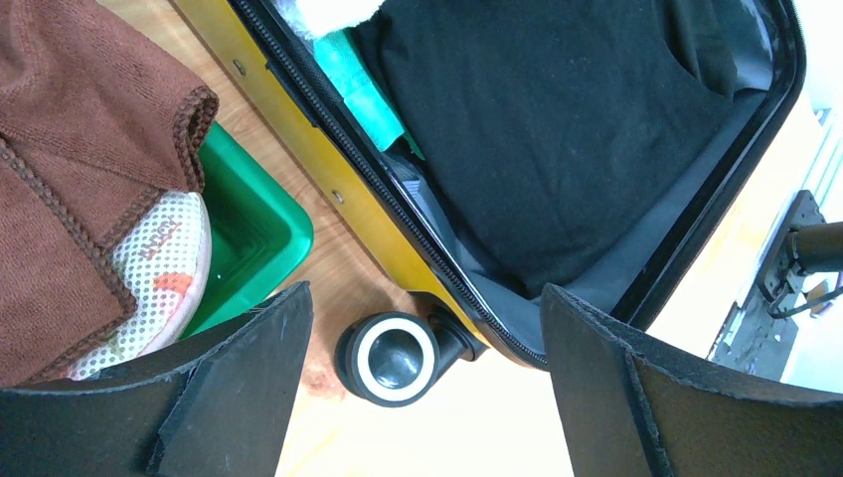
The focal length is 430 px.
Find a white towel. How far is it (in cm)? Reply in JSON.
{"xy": [320, 20], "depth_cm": 17.1}
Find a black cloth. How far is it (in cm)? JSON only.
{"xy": [560, 116], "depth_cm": 29.4}
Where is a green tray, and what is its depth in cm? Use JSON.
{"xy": [261, 226], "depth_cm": 22.6}
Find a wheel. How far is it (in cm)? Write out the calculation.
Location: (388, 348)
Endpoints: (335, 359), (438, 359)
Size in the image = 438 - 335 = 103 px
Actual size ~ 6.4 cm
Distance = focal length * actual size / size in the image = 430 * 6.4 / 103 = 26.7 cm
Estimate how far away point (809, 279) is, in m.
0.567
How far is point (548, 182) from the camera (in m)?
0.290
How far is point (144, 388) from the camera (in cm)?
6.2
